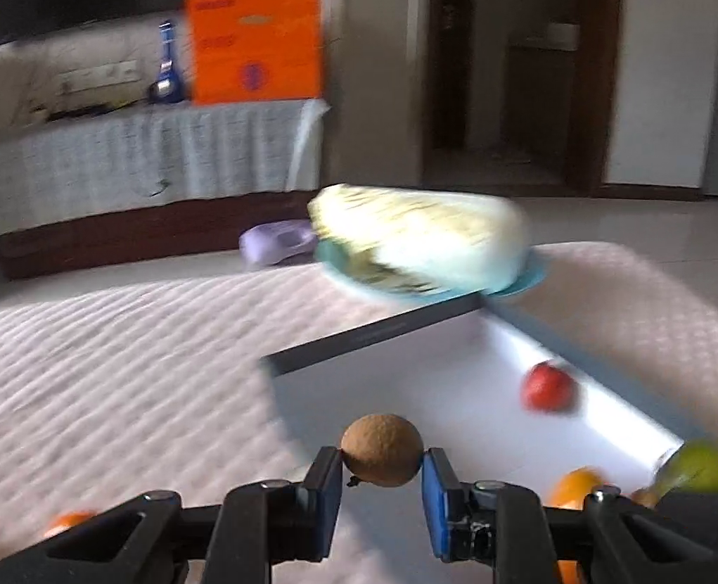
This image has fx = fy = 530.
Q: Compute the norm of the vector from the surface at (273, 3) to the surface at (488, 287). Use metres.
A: 1.39 meters
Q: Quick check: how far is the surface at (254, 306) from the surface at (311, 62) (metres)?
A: 1.35 meters
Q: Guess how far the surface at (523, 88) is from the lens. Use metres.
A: 3.21 meters
